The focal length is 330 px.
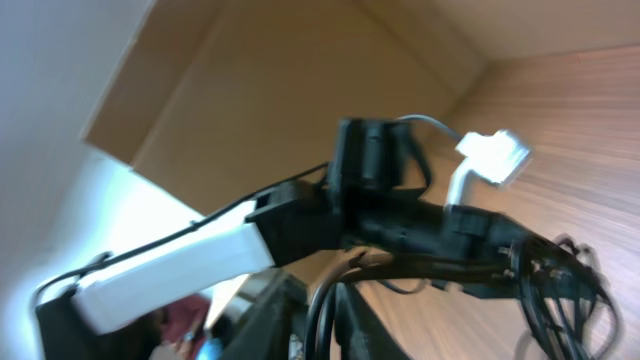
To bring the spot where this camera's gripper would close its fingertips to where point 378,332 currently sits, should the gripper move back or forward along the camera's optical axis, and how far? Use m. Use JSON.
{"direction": "back", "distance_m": 0.031}

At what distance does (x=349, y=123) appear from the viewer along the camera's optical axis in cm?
28.7

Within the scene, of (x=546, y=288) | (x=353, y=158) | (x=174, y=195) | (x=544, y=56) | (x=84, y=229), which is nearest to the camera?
(x=546, y=288)

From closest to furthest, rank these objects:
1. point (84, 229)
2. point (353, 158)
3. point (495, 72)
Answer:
point (353, 158)
point (495, 72)
point (84, 229)

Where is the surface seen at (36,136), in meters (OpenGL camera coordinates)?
(-1.781, 0.271, -2.037)

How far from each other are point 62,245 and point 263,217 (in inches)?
106.84

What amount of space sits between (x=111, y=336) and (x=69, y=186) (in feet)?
7.711

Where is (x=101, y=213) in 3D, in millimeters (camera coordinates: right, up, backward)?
(-1484, -237, -2216)

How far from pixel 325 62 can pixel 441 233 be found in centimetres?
64.2

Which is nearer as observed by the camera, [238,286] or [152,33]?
[152,33]

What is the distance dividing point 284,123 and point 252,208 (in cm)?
57.1

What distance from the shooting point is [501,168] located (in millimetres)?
243

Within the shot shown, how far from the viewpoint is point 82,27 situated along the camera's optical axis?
1809 mm

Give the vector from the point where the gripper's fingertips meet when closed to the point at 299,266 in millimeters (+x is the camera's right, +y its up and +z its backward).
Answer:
(-51, -221, -856)

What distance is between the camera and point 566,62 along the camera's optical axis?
0.582 metres

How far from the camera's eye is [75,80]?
1.921 metres

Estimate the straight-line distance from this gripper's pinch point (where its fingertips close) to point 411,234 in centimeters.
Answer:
19.3

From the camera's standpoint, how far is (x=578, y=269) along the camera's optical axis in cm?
22.5

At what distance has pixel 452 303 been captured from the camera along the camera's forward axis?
19.54 inches

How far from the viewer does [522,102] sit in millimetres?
623

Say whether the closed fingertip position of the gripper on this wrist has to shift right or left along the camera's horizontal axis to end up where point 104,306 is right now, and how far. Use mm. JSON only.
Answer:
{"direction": "left", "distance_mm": 192}

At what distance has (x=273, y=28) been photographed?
775 millimetres

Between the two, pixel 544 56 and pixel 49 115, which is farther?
pixel 49 115

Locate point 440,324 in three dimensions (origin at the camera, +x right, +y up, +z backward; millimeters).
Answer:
(188, -221, -491)

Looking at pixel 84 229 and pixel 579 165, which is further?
pixel 84 229

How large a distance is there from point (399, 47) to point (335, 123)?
0.242m

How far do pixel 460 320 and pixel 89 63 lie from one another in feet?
7.484
